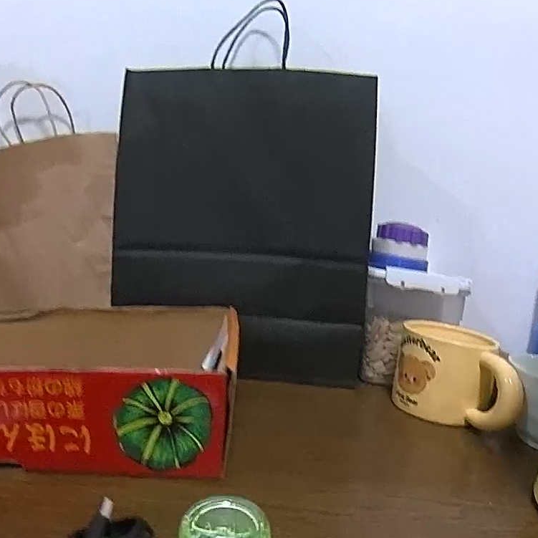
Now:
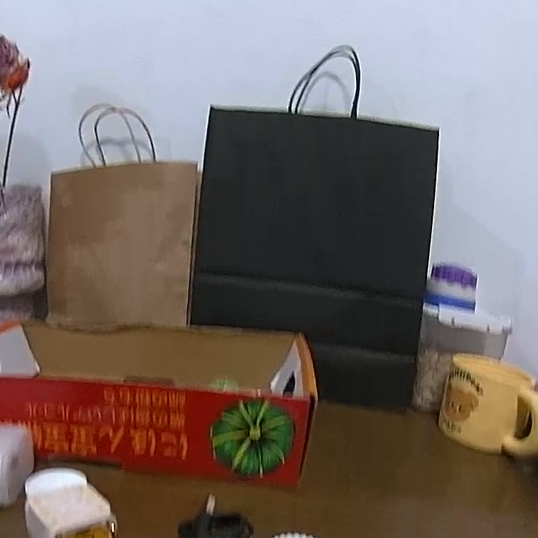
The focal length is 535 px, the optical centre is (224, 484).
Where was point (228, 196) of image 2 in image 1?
[147, 163]
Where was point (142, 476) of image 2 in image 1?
[44, 476]
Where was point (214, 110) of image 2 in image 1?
[129, 73]
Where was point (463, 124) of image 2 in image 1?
[407, 75]
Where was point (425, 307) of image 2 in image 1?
[371, 270]
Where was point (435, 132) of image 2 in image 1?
[373, 79]
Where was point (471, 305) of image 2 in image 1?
[422, 265]
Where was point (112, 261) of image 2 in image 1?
[30, 244]
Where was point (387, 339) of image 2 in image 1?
[328, 308]
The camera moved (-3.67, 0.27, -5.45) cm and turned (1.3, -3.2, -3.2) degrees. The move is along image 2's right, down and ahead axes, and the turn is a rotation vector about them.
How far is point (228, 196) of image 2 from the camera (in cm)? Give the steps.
In image 1: (147, 163)
Lens distortion: too large to triangulate
Depth by eye ≈ 51.5 cm
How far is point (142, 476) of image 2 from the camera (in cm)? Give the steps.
In image 1: (44, 476)
Lens distortion: too large to triangulate
Depth by eye ≈ 38.9 cm
